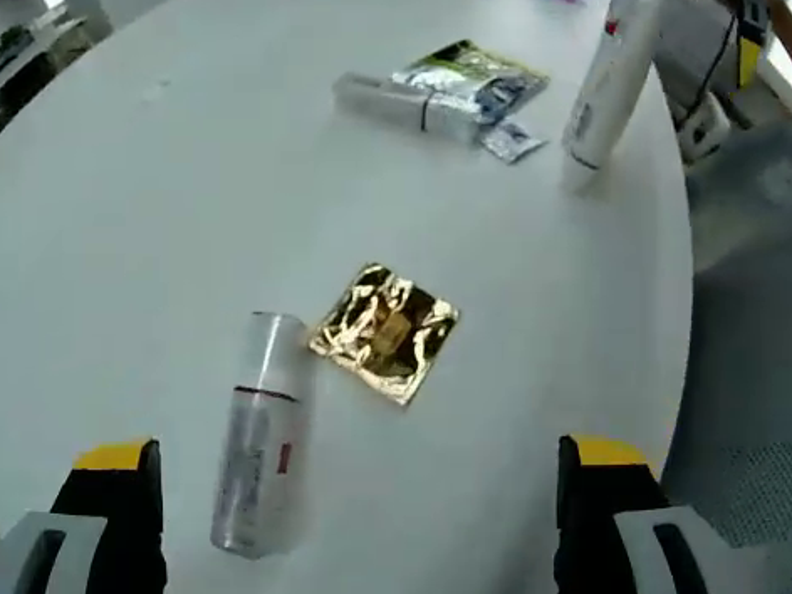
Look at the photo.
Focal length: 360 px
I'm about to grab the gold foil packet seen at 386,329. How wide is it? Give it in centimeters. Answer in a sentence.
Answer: The width of the gold foil packet seen at 386,329 is 6.2 cm.
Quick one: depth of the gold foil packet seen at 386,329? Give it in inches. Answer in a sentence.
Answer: The distance between the lens and the gold foil packet seen at 386,329 is 7.7 in.
